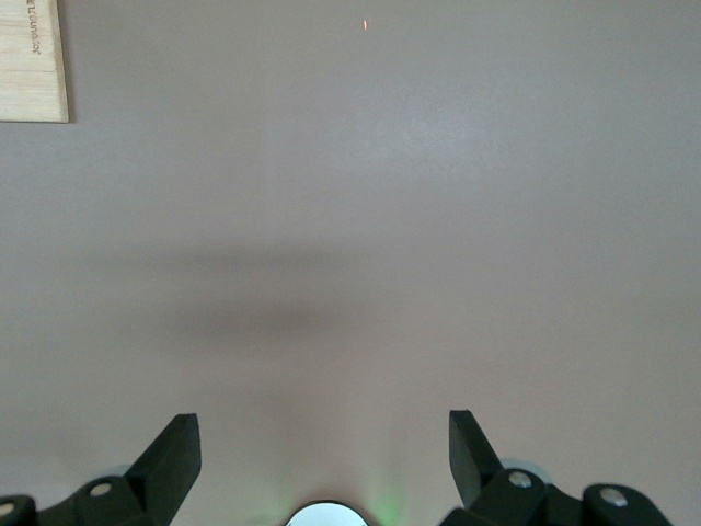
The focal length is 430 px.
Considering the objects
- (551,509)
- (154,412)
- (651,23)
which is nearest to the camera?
(551,509)

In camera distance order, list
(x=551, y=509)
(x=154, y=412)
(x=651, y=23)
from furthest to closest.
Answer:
(x=154, y=412) > (x=651, y=23) > (x=551, y=509)

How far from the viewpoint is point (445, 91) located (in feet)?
1.899

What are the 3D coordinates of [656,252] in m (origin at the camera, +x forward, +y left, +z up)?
(0.616, -0.445, 0.018)

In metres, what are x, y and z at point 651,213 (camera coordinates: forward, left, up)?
(0.606, -0.430, 0.074)

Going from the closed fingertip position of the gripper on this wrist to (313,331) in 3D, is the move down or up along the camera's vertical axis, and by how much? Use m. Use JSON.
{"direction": "down", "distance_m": 0.042}

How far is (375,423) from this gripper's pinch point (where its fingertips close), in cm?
54.8

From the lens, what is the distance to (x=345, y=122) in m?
0.588

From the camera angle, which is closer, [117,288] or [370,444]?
[117,288]

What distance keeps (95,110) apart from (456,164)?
513mm

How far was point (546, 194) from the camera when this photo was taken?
60.3cm

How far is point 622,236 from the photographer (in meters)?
0.613

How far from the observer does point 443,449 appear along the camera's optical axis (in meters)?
0.681

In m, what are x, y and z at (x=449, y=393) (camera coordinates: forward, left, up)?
(0.663, -0.151, -0.202)

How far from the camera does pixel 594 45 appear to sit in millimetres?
565

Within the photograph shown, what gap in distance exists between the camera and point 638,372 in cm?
65.1

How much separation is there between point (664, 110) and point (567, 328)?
33.2 cm

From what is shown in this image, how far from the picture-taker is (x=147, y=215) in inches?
24.27

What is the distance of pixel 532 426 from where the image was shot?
671mm

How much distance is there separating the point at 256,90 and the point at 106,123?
0.219m

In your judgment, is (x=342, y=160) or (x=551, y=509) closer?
(x=551, y=509)

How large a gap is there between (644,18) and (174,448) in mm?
725

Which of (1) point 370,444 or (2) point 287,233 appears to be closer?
(2) point 287,233

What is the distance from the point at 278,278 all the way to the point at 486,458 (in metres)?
0.538

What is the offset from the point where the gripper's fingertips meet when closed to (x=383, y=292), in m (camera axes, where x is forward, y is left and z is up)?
(0.470, -0.056, 0.019)

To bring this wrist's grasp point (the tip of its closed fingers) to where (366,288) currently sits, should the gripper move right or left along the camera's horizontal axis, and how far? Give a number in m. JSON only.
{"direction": "right", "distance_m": 0.030}

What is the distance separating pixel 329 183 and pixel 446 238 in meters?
0.187
